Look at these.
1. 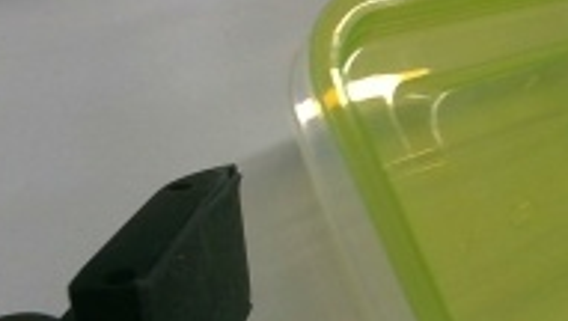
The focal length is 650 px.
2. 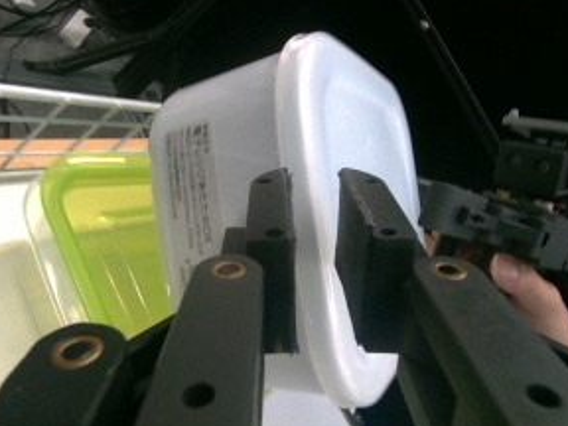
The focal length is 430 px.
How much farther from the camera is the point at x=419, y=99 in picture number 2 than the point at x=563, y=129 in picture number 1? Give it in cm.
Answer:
135.8 cm
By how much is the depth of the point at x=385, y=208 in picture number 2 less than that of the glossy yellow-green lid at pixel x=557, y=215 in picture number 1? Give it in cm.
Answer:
10.1 cm
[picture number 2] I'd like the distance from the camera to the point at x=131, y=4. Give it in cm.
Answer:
156.9 cm
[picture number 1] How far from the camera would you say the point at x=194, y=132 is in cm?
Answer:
16.6 cm
